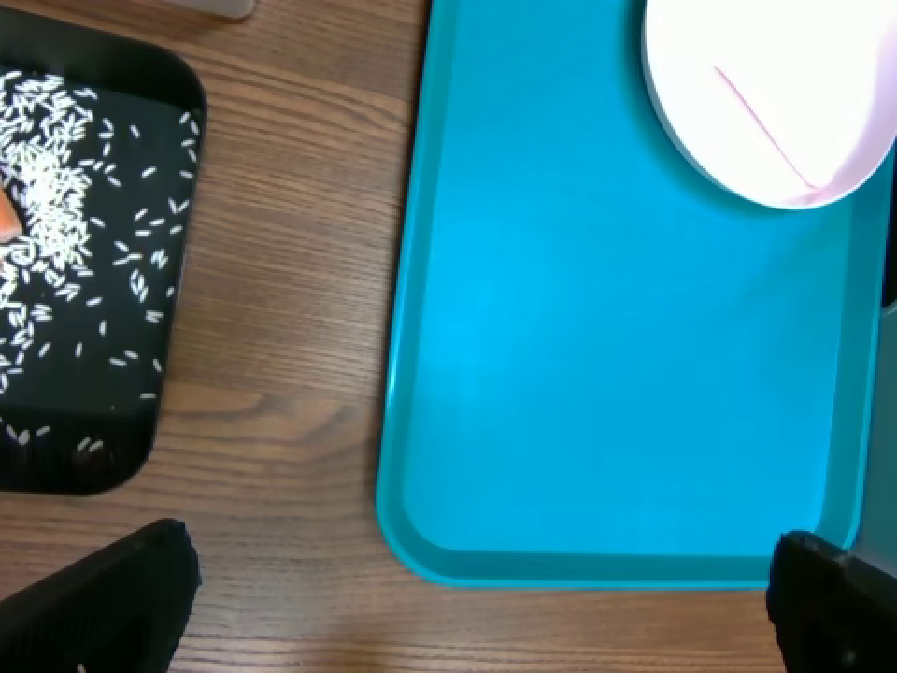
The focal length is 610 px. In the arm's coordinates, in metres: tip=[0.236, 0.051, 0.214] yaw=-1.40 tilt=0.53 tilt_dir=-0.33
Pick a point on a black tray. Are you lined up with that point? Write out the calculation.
Black tray: at (77, 395)
Where the gripper would land: (363, 407)
Error right in the image ≈ -0.129 m
Error up in the image ≈ 0.008 m
Image right, in the arm's axes = (cos(yaw), sin(yaw)) = (cos(-1.40), sin(-1.40)) = (0.170, -0.985)
Image up, in the arm's axes = (-sin(yaw), cos(yaw)) = (0.985, 0.170)
Move = error right × image right + error up × image up = -0.129 × (0.170, -0.985) + 0.008 × (0.985, 0.170) = (-0.014, 0.128) m
New position = tip + move = (0.236, 0.051) + (-0.014, 0.128) = (0.222, 0.179) m
Distance to move = √((-0.014)² + 0.128²) = 0.129 m
Lined up (within 0.02 m)? 0.129 ≥ 0.02, so no
